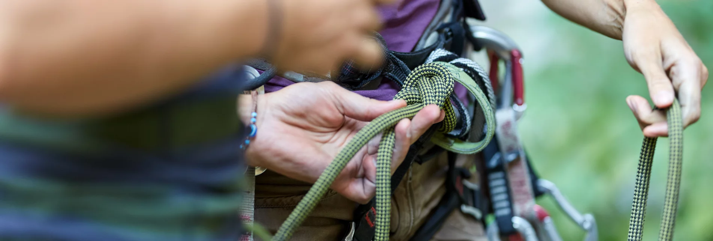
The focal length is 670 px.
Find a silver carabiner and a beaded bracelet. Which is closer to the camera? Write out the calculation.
Silver carabiner: at (510, 64), depth ~ 82.5 cm
Beaded bracelet: at (251, 122), depth ~ 57.1 cm
Comparison: 57.1 < 82.5
Closer to the camera: beaded bracelet
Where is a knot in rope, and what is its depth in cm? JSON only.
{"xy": [431, 90], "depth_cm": 58.1}
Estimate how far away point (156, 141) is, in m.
0.417
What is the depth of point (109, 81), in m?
0.376
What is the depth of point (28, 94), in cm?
36.9
